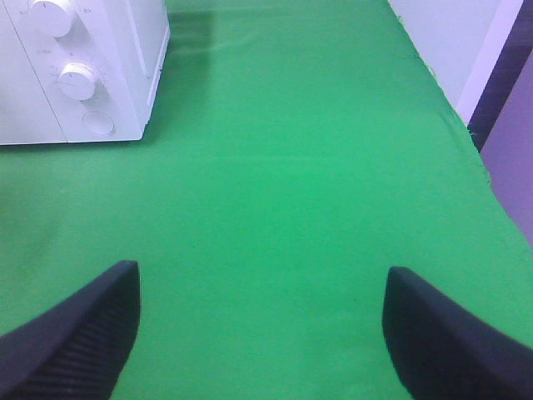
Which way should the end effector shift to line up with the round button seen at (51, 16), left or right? Left.
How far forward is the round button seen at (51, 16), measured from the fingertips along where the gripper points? 32.5 cm.
